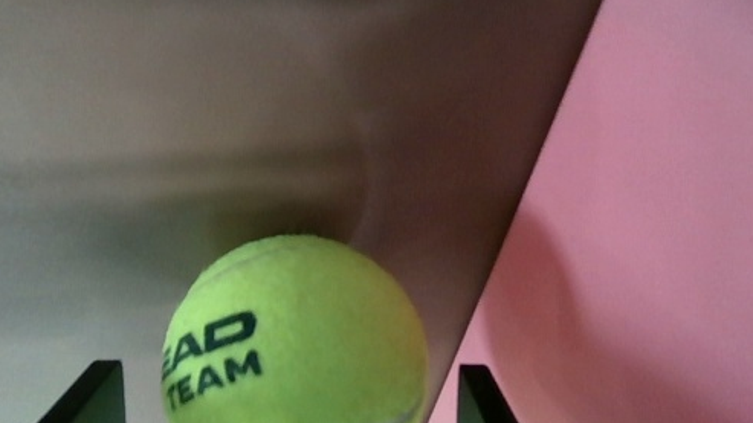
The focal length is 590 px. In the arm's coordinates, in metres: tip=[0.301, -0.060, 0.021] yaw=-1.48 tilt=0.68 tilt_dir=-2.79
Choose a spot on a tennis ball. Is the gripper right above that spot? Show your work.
Tennis ball: at (295, 348)
Where the gripper would land: (283, 309)
Error right in the picture: about -0.001 m
Error up in the picture: about 0.046 m, after correcting for the viewing angle (in raw pixels, the point is below the landing spot)
Picture right, in the arm's axes = (cos(yaw), sin(yaw)) = (cos(-1.48), sin(-1.48)) = (0.091, -0.996)
Picture up, in the arm's axes = (-sin(yaw), cos(yaw)) = (0.996, 0.091)
Move = error right * picture right + error up * picture up = -0.001 * (0.091, -0.996) + 0.046 * (0.996, 0.091) = (0.046, 0.005) m
Goal = tip + move = (0.301, -0.060) + (0.046, 0.005) = (0.347, -0.055) m
Distance to move = sqrt(0.046^2 + 0.005^2) = 0.046 m
Lined up (within 0.02 m)? 0.046 >= 0.02, so no
